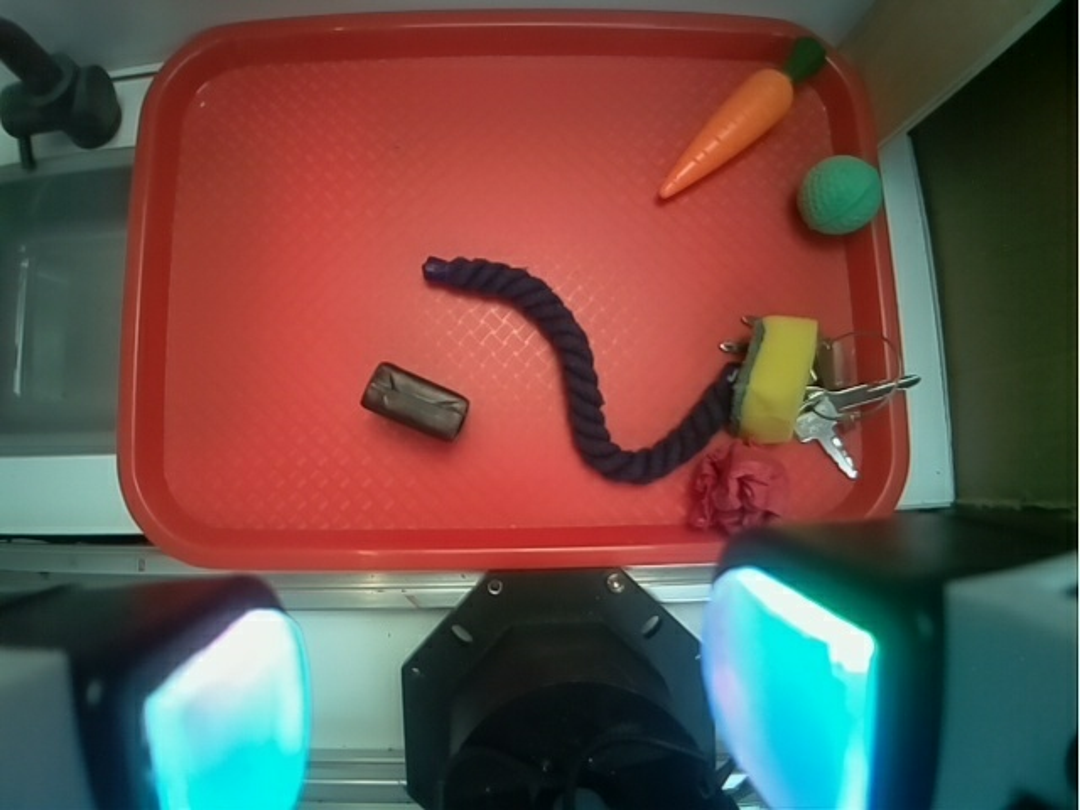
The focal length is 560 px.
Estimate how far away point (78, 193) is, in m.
0.316
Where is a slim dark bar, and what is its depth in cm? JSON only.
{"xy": [415, 399], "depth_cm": 27.4}
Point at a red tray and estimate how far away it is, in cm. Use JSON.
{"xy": [338, 135], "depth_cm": 31.0}
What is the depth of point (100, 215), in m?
0.314
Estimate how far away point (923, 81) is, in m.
0.263
